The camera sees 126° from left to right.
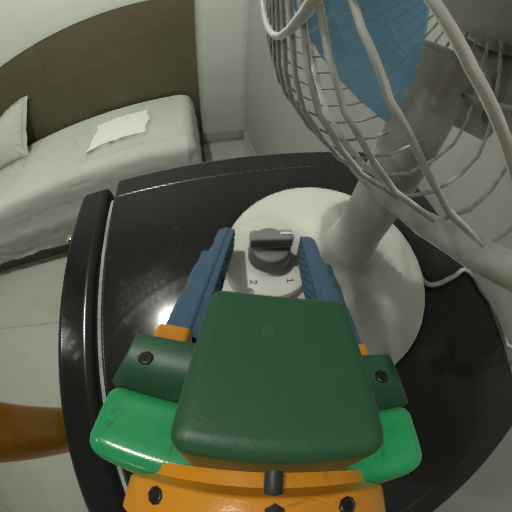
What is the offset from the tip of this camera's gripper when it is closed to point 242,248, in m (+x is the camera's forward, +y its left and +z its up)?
(0.012, 0.018, -0.004)

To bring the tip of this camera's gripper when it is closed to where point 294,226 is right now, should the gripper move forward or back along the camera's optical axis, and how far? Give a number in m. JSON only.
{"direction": "forward", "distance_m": 0.034}

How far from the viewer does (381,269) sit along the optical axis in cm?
17.8

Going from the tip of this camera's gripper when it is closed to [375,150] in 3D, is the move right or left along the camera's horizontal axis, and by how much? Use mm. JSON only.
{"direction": "right", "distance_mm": 56}

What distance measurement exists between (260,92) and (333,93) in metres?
0.716

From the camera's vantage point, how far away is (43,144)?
90.4 centimetres

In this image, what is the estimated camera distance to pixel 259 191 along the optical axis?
268mm

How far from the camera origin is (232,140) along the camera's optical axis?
1.623 metres

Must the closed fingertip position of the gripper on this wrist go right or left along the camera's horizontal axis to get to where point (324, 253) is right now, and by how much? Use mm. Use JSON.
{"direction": "right", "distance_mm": 46}

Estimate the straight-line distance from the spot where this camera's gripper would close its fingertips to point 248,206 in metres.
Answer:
0.098

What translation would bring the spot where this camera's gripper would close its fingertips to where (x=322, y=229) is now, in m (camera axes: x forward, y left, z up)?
(0.025, -0.049, 0.013)

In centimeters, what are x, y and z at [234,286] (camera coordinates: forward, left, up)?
(17.1, 1.6, -2.3)

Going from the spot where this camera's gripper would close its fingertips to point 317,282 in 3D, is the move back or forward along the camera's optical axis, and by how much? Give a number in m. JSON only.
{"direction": "back", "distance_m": 0.054}

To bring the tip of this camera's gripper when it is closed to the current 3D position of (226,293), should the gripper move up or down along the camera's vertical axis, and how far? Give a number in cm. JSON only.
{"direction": "down", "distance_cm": 1.8}

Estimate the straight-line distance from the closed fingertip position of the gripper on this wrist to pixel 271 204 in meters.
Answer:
0.076

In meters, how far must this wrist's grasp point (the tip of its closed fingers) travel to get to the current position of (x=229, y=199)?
0.112

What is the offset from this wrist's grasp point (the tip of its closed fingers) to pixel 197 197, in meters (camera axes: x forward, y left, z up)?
(0.090, 0.076, 0.058)

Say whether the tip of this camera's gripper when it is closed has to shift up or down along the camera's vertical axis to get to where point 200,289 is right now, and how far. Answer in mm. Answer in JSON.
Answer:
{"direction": "down", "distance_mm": 24}

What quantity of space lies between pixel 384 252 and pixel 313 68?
16.3cm

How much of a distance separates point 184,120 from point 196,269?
1.079 meters
